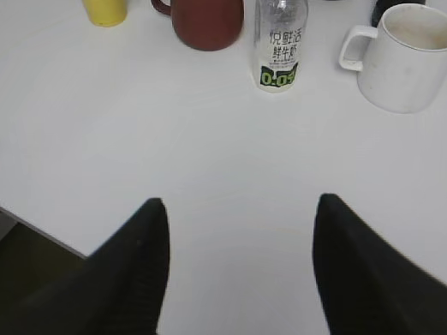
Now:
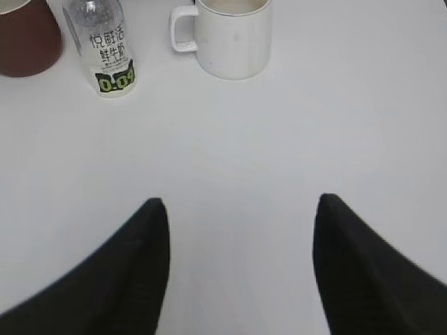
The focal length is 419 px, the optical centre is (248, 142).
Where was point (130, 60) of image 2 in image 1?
[296, 63]
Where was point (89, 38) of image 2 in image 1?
[269, 33]
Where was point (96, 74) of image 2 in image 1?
[262, 67]
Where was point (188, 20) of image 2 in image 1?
[363, 40]
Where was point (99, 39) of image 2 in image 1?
[278, 37]
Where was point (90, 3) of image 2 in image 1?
[282, 2]
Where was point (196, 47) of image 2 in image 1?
[361, 68]
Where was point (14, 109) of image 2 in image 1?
[184, 75]
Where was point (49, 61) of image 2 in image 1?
[225, 42]
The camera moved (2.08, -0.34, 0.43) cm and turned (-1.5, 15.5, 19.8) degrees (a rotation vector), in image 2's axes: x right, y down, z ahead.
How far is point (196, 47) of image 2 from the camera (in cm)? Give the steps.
In image 1: (361, 68)
Lens distortion: small
With the camera's turn undone = (361, 68) rotated by (1.5, -15.5, -19.8) degrees = (215, 45)
Disparity in x = 215 - 196 = 19 px
Pixels from centre = 215 - 248 = -33 px
Depth = (focal length * move right - pixels from centre * move ahead) / disparity = (419 * 2.08 - (-33) * 0.43) / 19 = (871.52 - (-14.19)) / 19 = 885.71 / 19 = 46.6 cm
